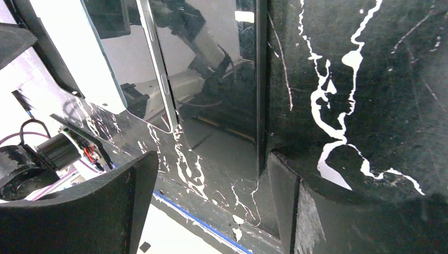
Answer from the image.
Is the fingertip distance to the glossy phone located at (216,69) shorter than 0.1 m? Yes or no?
yes
